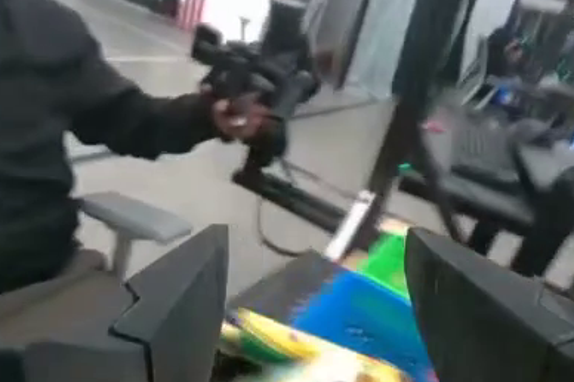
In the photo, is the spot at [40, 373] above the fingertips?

no

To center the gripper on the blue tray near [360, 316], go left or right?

right

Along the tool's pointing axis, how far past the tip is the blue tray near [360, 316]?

0.241 m

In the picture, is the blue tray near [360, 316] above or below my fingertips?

below

